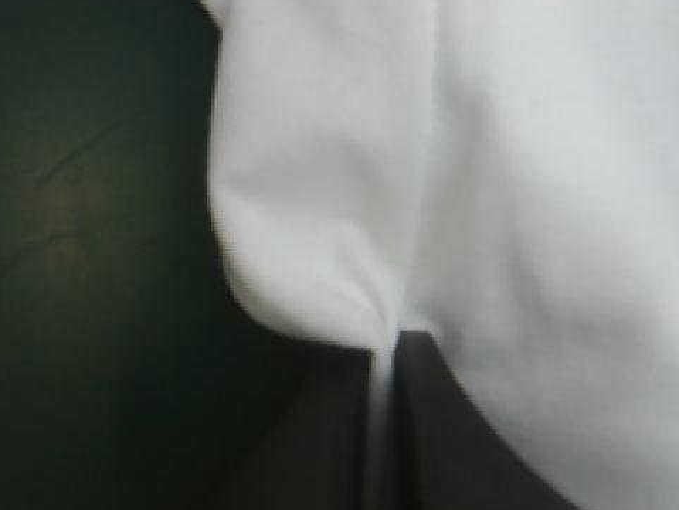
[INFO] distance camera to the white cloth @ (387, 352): 11.1cm
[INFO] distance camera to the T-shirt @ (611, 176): 11.2cm
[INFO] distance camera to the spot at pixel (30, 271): 11.9cm
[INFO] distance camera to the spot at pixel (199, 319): 11.9cm
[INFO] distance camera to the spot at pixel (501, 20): 10.8cm
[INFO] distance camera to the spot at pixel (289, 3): 10.8cm
